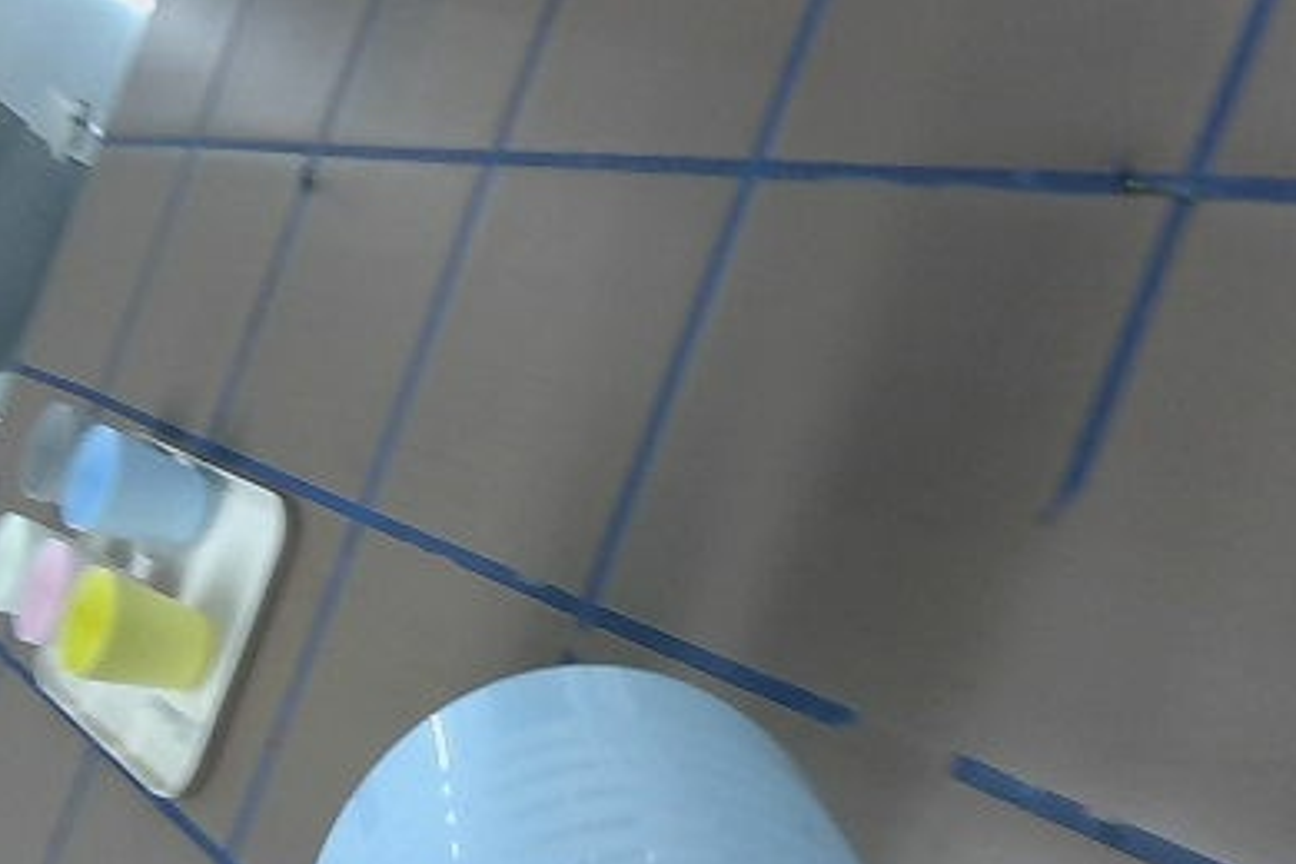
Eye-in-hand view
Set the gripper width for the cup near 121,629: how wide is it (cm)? 6 cm wide.
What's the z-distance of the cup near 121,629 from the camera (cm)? It's roughly 102 cm from the lens.
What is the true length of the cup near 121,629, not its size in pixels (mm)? About 98 mm.
